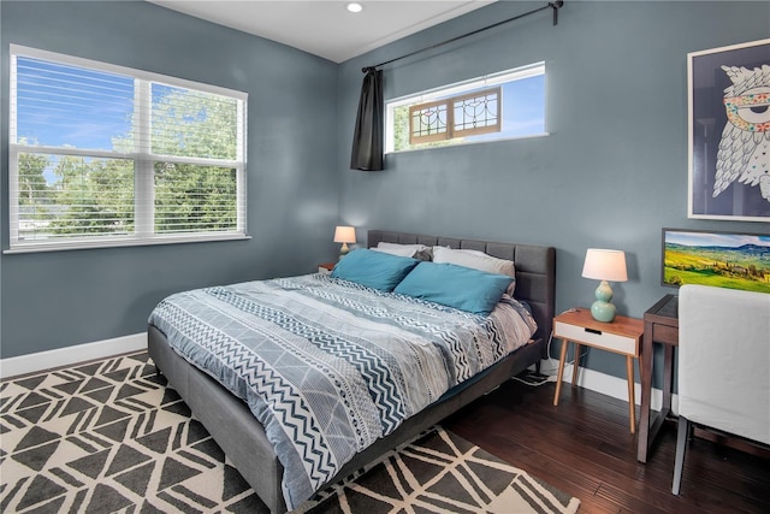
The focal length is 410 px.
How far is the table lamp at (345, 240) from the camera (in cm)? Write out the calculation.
Opposite edges: (341, 225), (341, 257)
Physical size ~ 35.0 cm
Apparent size = 257 - 225 = 32 px
Depth = focal length * physical size / apparent size = 410 * 35.0 / 32 = 448.4 cm
